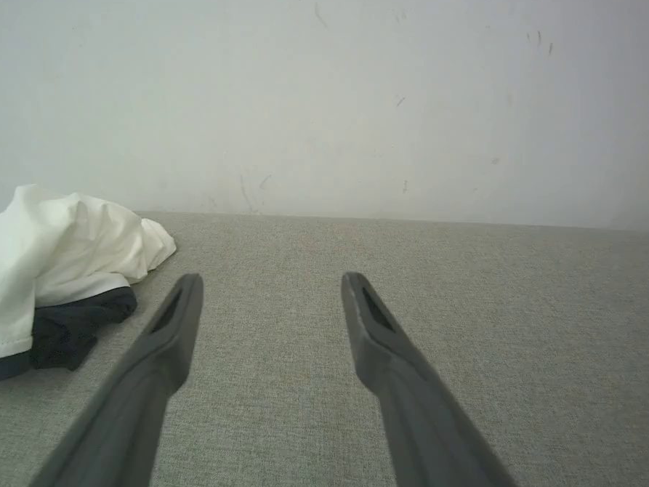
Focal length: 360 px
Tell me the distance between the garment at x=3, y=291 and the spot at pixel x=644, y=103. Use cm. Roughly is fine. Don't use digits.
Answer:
seventy-four centimetres
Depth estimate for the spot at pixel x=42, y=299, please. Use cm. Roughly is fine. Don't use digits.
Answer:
twenty-three centimetres
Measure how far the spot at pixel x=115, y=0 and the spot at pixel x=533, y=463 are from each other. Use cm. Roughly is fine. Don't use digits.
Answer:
sixty-five centimetres
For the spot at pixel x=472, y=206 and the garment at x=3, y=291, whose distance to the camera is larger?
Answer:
the spot at pixel x=472, y=206
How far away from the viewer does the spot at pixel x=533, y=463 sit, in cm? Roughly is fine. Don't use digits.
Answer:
twenty-one centimetres
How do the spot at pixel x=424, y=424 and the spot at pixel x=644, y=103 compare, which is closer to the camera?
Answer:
the spot at pixel x=424, y=424
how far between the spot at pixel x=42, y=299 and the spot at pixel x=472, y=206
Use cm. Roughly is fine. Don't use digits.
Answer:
fifty-nine centimetres
